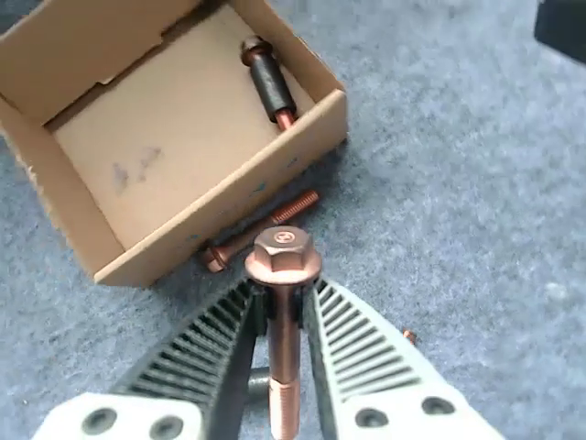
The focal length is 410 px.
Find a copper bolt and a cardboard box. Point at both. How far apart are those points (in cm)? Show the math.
Copper bolt: at (283, 256), depth ≈ 11.2 cm
Cardboard box: at (229, 205), depth ≈ 21.4 cm
Difference across the image ≈ 3.5 cm
Depth difference = 21.4 - 11.2 = 10.2 cm
Distance = √(difference across the image² + depth difference²) = √(3.5² + 10.2²) = 10.8 cm
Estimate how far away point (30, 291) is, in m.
0.257
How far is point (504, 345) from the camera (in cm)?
21.1
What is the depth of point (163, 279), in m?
0.245
